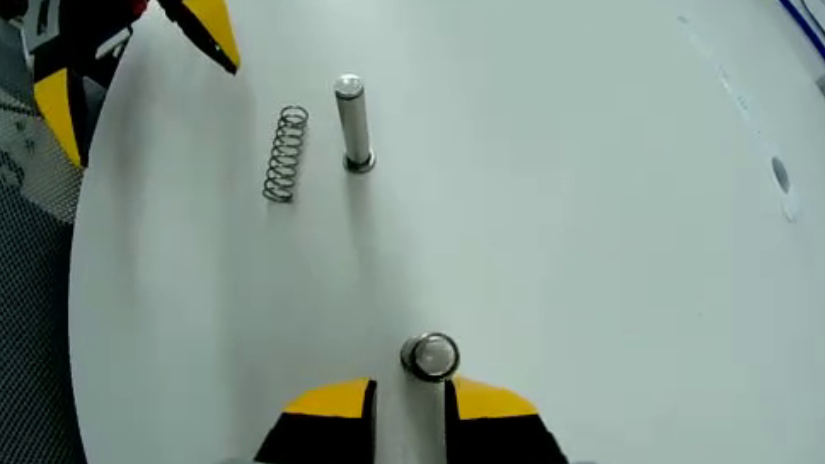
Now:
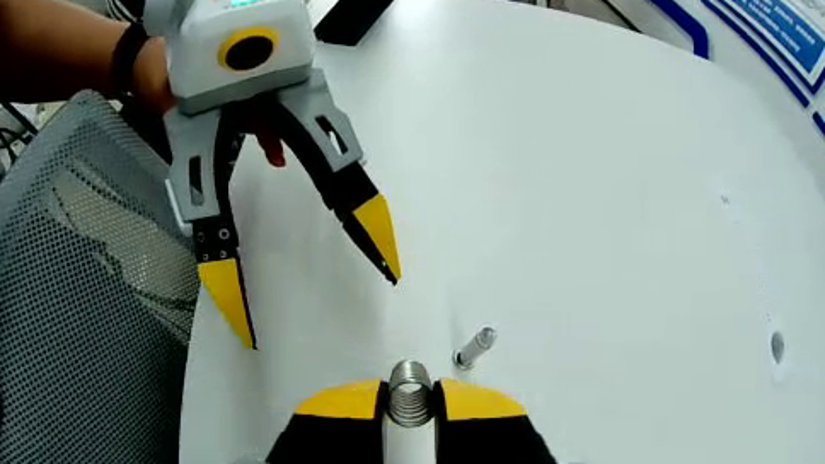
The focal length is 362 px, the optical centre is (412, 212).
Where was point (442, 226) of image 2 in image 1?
[331, 35]
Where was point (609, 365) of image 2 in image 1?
[569, 165]
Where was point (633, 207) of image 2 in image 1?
[570, 10]
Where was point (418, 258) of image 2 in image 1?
[302, 68]
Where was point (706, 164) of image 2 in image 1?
out of view
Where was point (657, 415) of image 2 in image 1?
[652, 234]
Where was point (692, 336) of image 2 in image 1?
[675, 142]
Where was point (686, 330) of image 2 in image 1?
[665, 133]
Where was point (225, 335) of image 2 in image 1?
[105, 201]
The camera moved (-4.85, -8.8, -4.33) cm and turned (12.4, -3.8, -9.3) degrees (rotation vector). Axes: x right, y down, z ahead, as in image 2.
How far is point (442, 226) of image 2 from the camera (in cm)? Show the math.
In image 1: (331, 35)
Lens distortion: too large to triangulate
Depth by eye ≈ 29.2 cm
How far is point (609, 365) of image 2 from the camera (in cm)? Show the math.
In image 1: (569, 165)
Lens distortion: too large to triangulate
Depth by eye ≈ 23.0 cm
